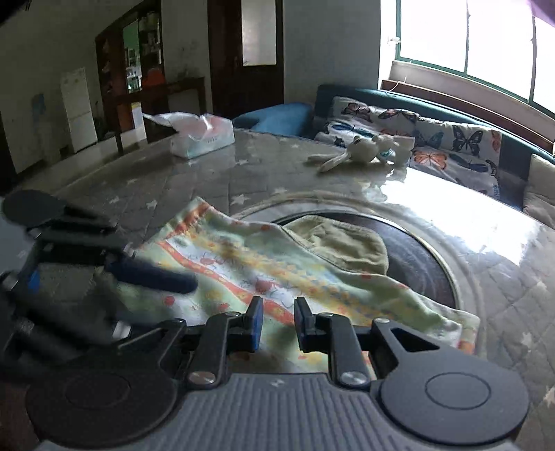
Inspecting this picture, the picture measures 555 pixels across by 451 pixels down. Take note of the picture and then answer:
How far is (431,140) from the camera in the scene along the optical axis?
4.119ft

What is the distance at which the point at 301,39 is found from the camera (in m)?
1.539

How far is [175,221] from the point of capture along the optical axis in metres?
0.266

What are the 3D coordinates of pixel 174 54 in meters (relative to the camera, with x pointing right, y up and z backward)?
(-1.160, 2.090, -2.188)

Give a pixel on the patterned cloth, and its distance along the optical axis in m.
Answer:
(277, 274), 0.212 m

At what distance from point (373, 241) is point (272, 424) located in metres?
0.230

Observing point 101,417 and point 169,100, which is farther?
point 169,100

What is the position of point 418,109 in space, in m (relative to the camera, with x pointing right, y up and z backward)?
(0.892, 0.831, -1.305)

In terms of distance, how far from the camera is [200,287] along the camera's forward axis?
0.196 meters

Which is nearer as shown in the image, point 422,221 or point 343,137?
point 422,221

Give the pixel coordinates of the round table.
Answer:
(503, 263)

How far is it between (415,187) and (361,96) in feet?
4.729

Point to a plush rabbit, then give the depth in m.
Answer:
[360,151], 0.427 m

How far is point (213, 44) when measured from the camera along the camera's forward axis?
77.39 inches

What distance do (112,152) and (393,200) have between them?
352.2cm

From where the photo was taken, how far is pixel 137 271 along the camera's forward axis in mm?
132

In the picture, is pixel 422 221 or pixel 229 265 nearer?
pixel 229 265

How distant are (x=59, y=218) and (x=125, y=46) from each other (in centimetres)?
472.6

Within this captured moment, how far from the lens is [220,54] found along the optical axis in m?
2.084

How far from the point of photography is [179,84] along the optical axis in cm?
205.7
